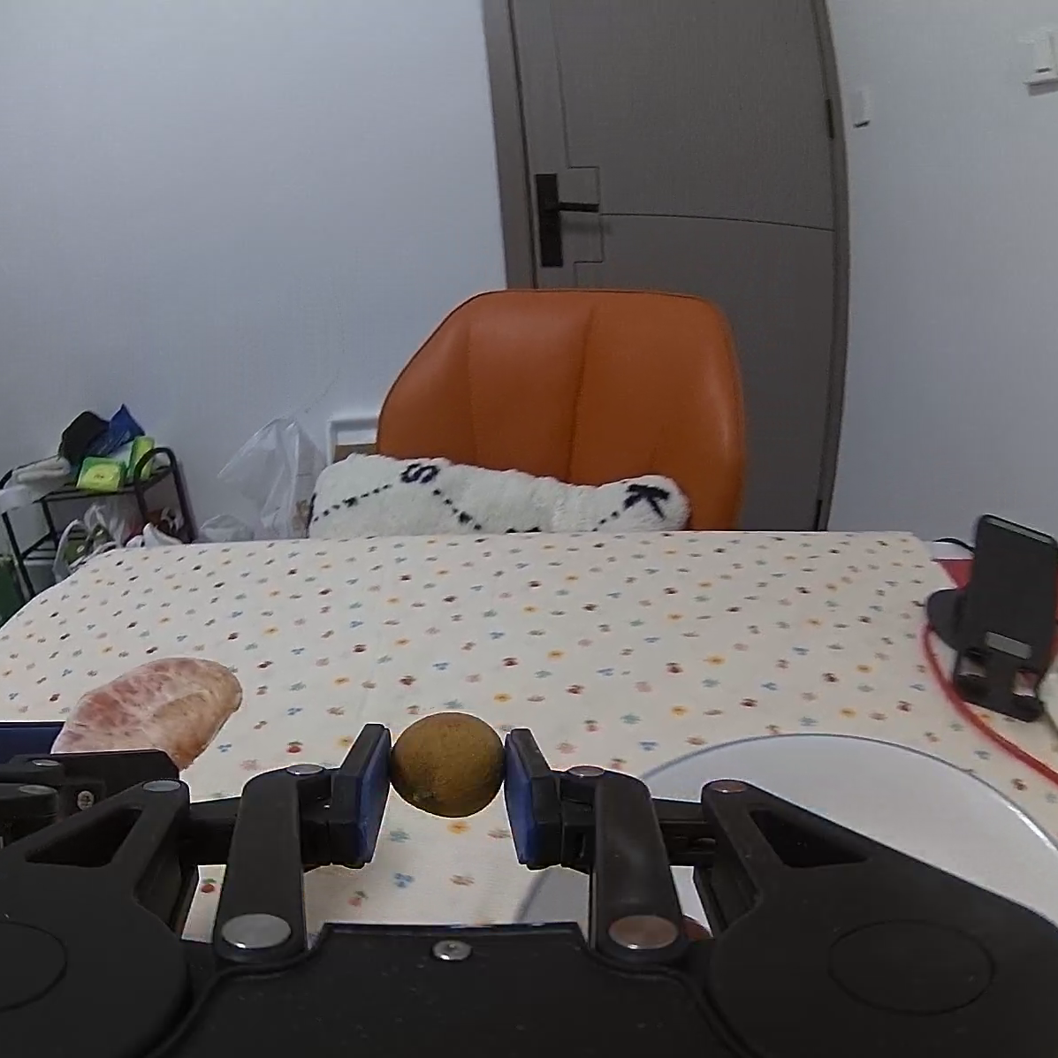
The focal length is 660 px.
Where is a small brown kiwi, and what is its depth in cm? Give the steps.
Location: (449, 767)
Edge pixels: (447, 712), (447, 817)
Span in the image = 817 - 712 = 105 px
Physical span ~ 2.1 cm
Distance from the camera = focal length * physical span / span in the image = 660 * 2.1 / 105 = 13.2 cm
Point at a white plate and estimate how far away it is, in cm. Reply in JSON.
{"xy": [906, 800], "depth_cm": 19.9}
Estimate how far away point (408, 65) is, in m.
1.261
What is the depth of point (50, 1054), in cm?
3.4
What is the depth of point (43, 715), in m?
0.342
